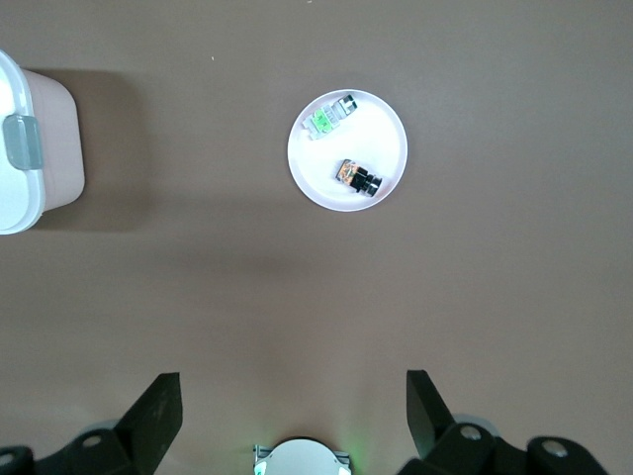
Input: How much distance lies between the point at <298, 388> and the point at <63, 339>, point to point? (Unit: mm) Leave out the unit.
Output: 447
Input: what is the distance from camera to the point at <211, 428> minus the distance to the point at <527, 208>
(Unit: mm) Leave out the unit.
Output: 123
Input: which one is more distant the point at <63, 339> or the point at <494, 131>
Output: point at <63, 339>
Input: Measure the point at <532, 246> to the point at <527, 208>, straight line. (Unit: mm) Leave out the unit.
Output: 66
